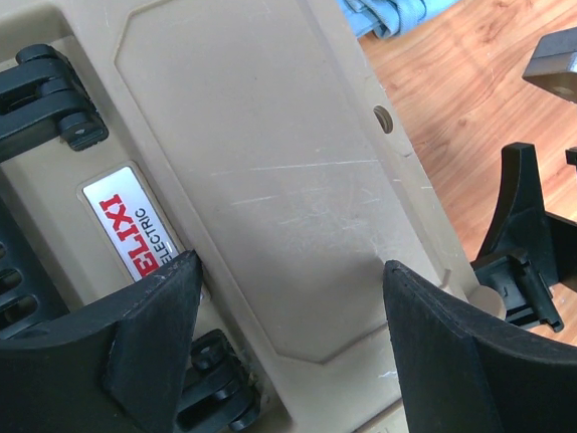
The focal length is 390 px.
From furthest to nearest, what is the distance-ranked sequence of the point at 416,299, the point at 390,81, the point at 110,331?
the point at 390,81, the point at 416,299, the point at 110,331

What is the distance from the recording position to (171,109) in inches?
5.36

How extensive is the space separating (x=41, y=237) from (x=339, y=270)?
0.10m

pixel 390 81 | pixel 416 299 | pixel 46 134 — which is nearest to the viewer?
pixel 416 299

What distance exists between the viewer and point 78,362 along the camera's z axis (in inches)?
2.54

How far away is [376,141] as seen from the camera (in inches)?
6.36

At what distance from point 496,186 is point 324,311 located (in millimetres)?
344

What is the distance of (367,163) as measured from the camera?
0.499 ft

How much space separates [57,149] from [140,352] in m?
0.09

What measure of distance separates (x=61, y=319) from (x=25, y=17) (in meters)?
0.11

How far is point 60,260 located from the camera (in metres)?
0.14

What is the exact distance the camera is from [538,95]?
0.42m

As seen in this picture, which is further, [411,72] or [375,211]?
[411,72]

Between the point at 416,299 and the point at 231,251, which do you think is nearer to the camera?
the point at 416,299

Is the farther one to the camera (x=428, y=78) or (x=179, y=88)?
(x=428, y=78)

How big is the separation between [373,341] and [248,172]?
0.08 m

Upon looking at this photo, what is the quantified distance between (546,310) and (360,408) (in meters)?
0.14

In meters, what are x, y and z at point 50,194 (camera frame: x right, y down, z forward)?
(-0.082, -0.008, 0.136)

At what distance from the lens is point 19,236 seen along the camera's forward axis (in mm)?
128

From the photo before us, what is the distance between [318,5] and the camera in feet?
0.52

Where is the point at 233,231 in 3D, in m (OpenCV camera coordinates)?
(-0.019, 0.005, 0.138)

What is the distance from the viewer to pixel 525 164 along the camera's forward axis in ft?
0.78

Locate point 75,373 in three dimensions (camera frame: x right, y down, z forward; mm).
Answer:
(-35, 26, 64)
